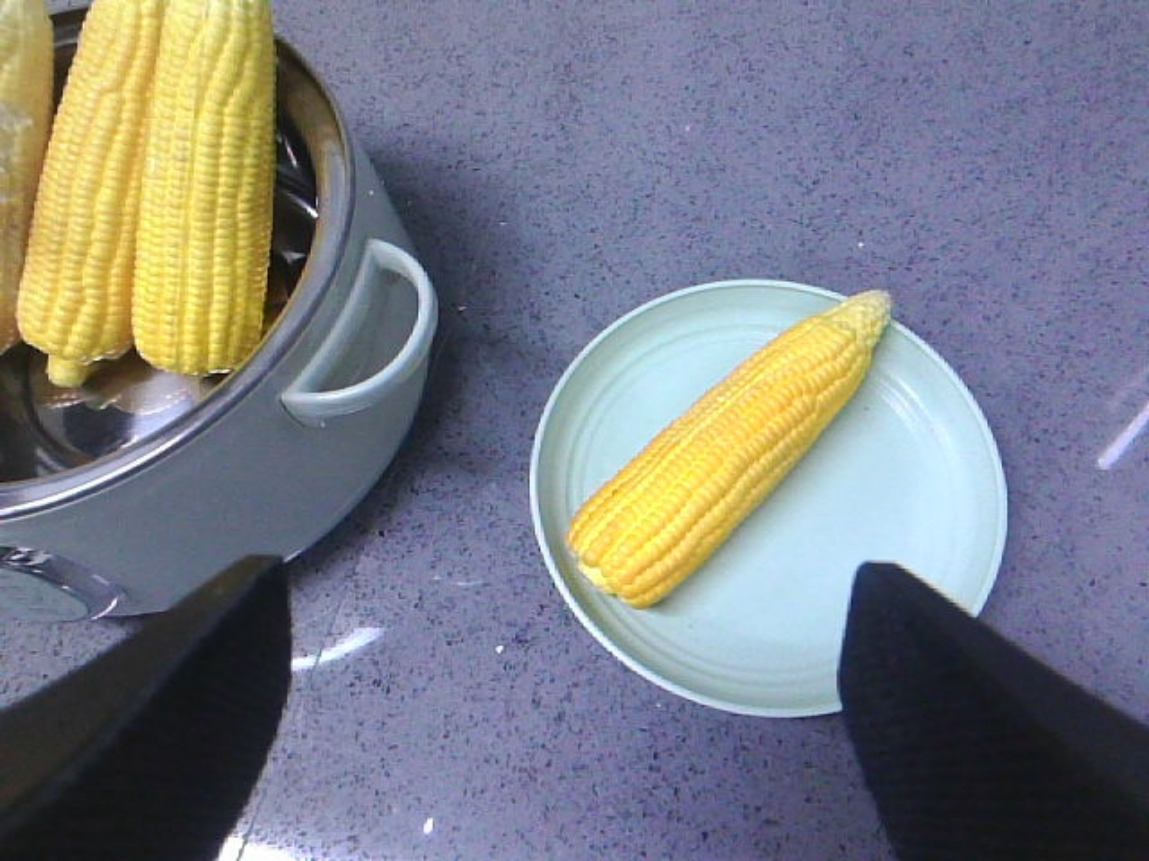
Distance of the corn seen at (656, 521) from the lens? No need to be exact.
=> 351 millimetres
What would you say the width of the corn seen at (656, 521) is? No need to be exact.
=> 47 millimetres
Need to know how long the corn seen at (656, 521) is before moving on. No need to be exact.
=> 178 millimetres
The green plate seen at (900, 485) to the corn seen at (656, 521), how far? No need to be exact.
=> 115 millimetres
